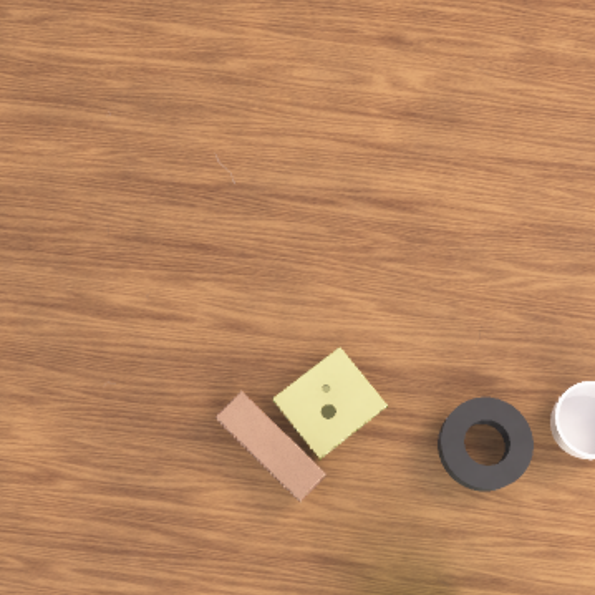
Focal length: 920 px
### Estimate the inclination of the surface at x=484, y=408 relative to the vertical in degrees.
90

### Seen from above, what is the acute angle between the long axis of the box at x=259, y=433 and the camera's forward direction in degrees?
42

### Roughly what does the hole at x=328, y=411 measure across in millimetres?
11

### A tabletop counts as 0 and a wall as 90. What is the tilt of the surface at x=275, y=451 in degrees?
0

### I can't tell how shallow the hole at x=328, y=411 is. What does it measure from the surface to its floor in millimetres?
9

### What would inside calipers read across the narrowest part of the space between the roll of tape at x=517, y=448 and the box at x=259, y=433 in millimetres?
82

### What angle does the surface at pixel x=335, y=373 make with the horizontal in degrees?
0

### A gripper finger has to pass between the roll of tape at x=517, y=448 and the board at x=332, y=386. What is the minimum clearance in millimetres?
42

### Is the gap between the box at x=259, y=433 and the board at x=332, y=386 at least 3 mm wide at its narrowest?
Yes

